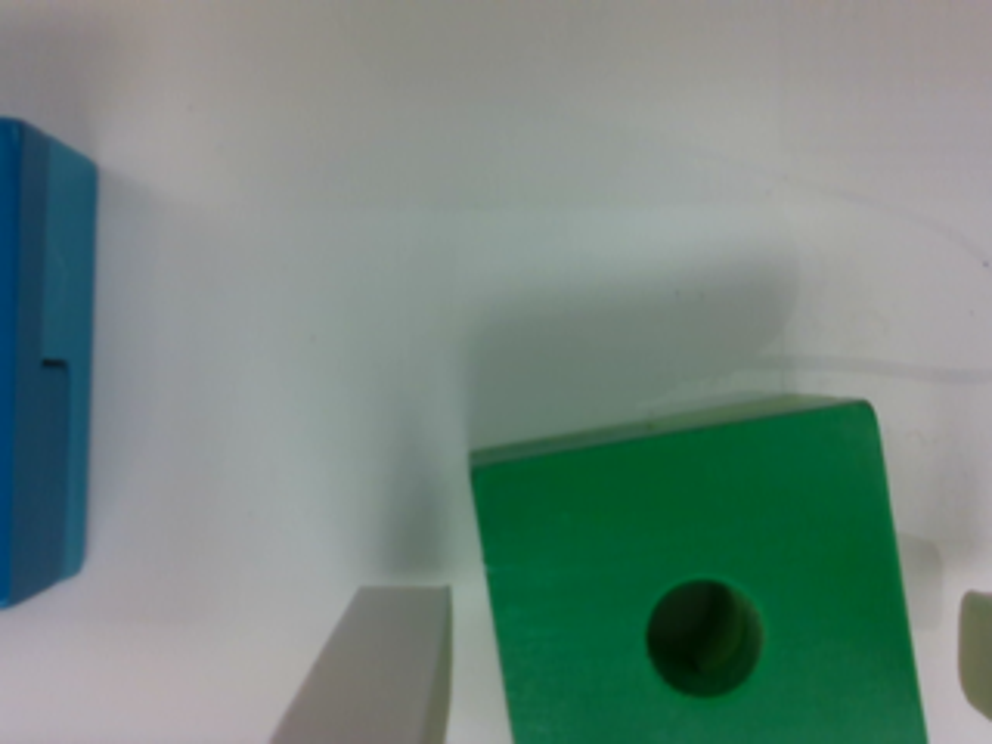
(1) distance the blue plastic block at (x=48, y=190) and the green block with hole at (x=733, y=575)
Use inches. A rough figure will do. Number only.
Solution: 5
